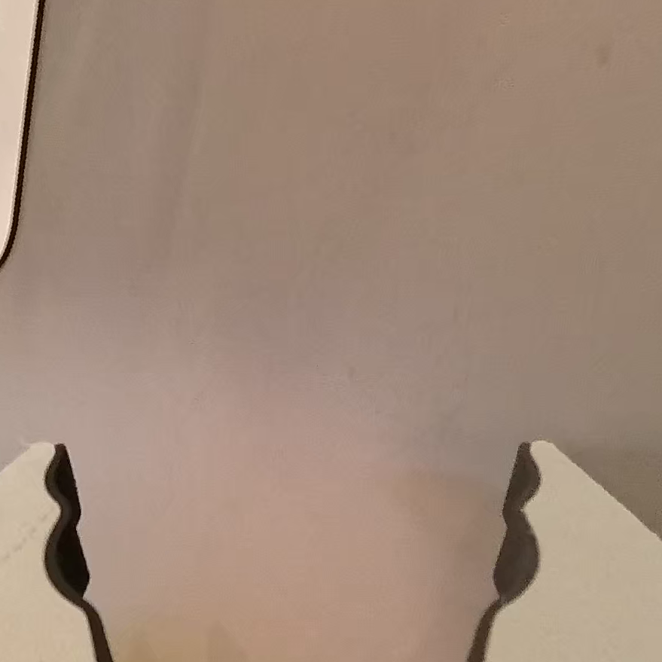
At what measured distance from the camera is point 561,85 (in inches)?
6.62

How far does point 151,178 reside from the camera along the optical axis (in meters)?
0.256

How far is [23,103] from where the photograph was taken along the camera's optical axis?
1.036 ft

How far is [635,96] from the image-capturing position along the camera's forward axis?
15.7 centimetres

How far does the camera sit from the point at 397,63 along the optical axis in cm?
19.7

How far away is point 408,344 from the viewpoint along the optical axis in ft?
0.580

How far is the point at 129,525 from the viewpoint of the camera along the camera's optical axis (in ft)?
0.763

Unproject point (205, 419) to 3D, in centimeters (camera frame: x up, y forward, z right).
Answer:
(-3.5, 21.7, -4.6)

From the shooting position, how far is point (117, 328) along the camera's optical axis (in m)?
0.256

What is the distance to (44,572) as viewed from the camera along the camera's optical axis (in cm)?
7.9
